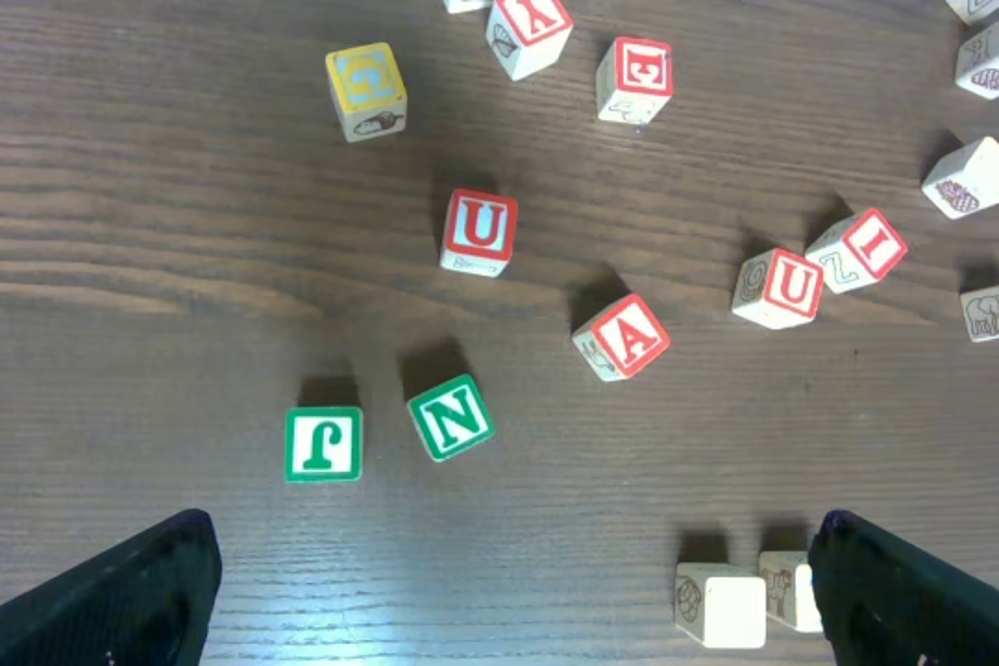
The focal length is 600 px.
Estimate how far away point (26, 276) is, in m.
0.259
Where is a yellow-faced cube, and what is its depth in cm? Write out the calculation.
Location: (367, 89)
Edges: (334, 100), (402, 82)
Size in pixels = sqrt((402 - 334)**2 + (100 - 82)**2) = 70 px
Physical size ~ 3.1 cm
Depth = focal length * physical size / size in pixels = 600 * 3.1 / 70 = 26.6 cm
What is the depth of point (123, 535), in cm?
25.3
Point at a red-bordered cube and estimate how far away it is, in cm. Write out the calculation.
Location: (635, 74)
Edges: (596, 81), (672, 81)
Size in pixels = 672 - 596 = 76 px
Physical size ~ 3.9 cm
Depth = focal length * physical size / size in pixels = 600 * 3.9 / 76 = 30.8 cm
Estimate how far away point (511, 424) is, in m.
0.293
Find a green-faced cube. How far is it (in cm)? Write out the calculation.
Location: (322, 426)
Edges: (285, 444), (361, 444)
Size in pixels = 361 - 285 = 76 px
Physical size ~ 3.0 cm
Depth = focal length * physical size / size in pixels = 600 * 3.0 / 76 = 23.7 cm
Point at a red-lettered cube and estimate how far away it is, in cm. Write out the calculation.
Location: (622, 339)
Edges: (591, 363), (653, 317)
Size in pixels = sqrt((653 - 591)**2 + (363 - 317)**2) = 77 px
Physical size ~ 3.6 cm
Depth = focal length * physical size / size in pixels = 600 * 3.6 / 77 = 28.1 cm
